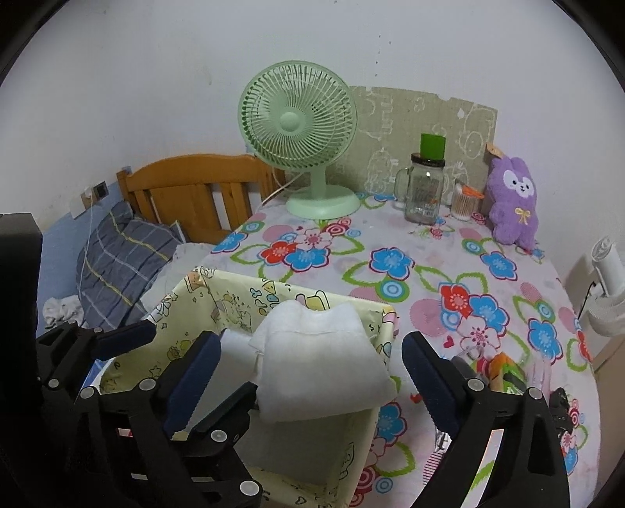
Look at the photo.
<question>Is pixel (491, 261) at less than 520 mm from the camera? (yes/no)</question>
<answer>yes</answer>
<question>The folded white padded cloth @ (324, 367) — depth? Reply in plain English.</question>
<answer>Maybe 122 mm.</answer>
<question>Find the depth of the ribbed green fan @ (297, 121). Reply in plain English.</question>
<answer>Depth: 340 mm.</answer>
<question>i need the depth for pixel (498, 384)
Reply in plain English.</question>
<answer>It's roughly 155 mm from the lens.</answer>
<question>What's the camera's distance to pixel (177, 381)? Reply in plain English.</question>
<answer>Roughly 74 mm.</answer>
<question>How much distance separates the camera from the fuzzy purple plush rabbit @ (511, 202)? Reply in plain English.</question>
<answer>Approximately 362 mm.</answer>
